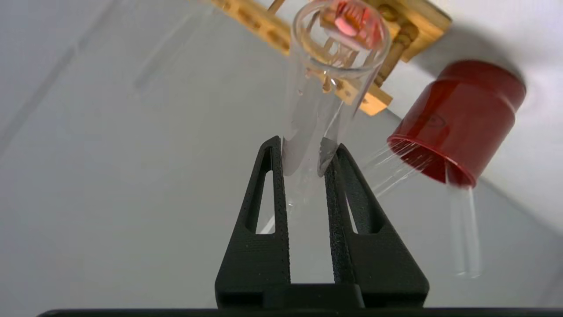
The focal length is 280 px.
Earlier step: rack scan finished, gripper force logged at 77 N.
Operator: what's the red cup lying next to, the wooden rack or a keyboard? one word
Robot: rack
Operator: i need the depth for the dark red cup at [461, 119]
I need it in cm. Round it. Write numbers in words.
Robot: twenty-two centimetres
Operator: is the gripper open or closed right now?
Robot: It's closed on a clear object.
Operator: How far from the dark red cup at [461, 119] is the spot at pixel [127, 57] in cm? Round it. Write numbers in words.
Robot: forty-five centimetres
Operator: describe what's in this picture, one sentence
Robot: A black gripper holds a clear tube-like object above a pale surface, with a yellowish wooden rack, a red cup on its side and clear tubes nearby.
Operator: The spot at pixel [133, 20] is how far from the spot at pixel [547, 266] in cm? Round it. Write numbers in words.
Robot: seventy-six centimetres
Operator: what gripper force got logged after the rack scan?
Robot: The logged gripper force was 77 N.
